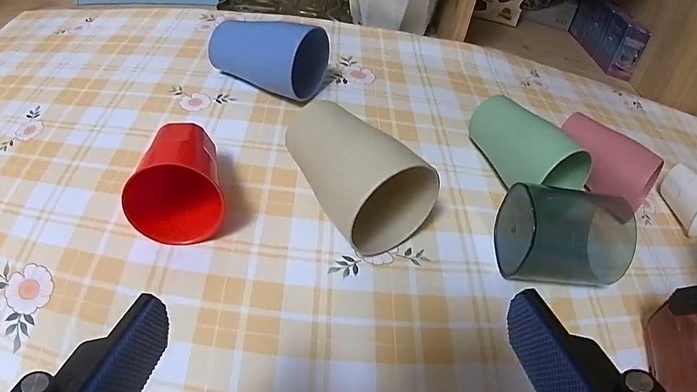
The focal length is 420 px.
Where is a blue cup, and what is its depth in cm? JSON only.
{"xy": [282, 58], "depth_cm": 35.0}
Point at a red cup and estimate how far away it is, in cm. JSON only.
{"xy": [172, 198], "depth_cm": 27.5}
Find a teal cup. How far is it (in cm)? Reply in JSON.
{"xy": [523, 146], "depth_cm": 31.1}
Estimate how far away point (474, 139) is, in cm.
37.3
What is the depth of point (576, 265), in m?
0.247
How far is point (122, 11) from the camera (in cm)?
51.5
